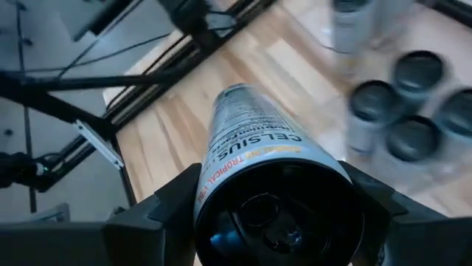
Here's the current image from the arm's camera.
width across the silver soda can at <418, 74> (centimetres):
5.2
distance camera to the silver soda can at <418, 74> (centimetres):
26.6
